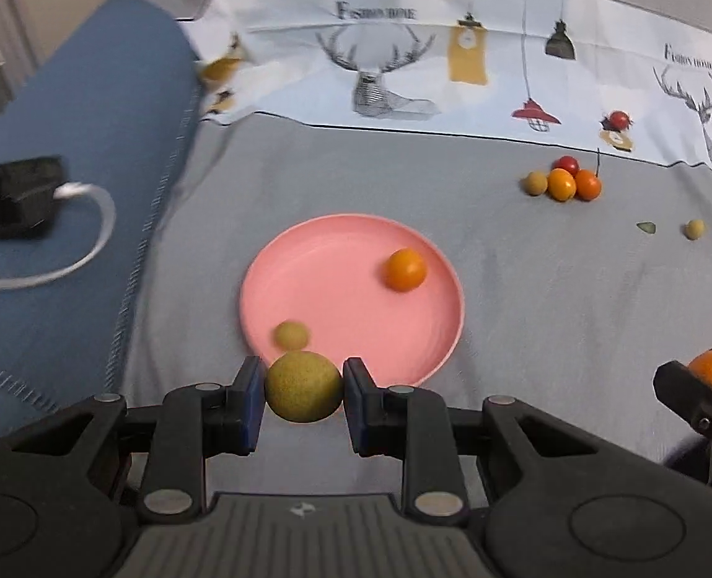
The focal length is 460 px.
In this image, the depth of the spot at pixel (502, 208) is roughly 20.4 in.
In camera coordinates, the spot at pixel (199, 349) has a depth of 15.2 in.
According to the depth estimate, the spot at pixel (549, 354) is 16.2 in from the camera.
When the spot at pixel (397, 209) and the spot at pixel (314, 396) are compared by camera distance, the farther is the spot at pixel (397, 209).
